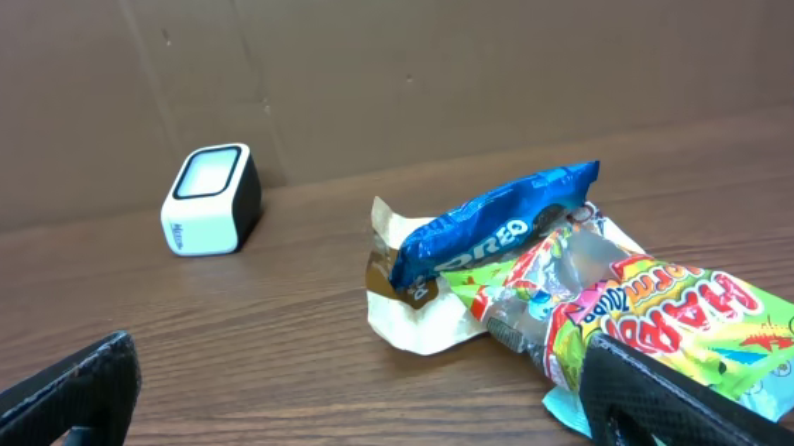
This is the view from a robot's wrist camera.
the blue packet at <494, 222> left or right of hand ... right
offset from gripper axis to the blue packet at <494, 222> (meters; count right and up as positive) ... (0.104, -0.098)
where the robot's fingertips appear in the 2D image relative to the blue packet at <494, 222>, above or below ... below
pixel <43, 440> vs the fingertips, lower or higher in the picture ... lower
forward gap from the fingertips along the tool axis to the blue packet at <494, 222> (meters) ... 0.239
